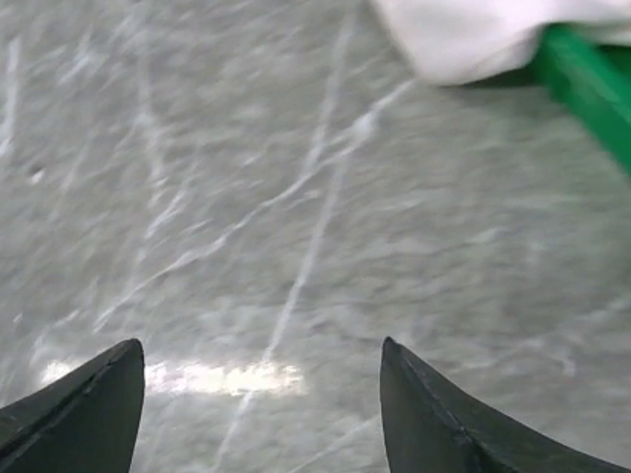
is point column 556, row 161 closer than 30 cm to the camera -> No.
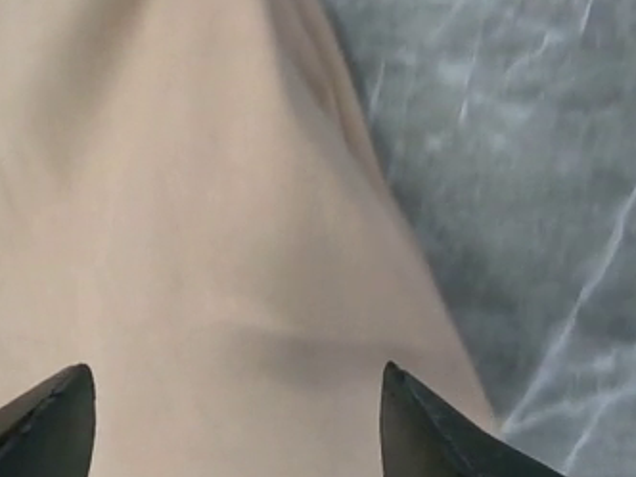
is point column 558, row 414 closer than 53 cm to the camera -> Yes.
